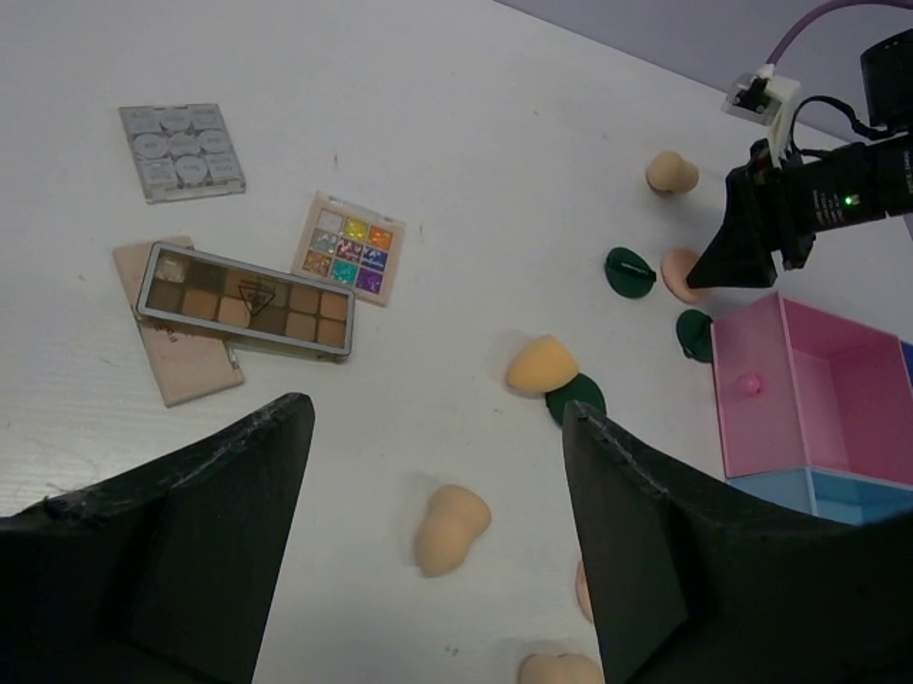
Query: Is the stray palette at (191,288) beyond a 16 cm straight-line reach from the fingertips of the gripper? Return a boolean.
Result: true
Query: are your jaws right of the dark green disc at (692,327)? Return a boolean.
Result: false
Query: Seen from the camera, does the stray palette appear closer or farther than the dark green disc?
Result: closer
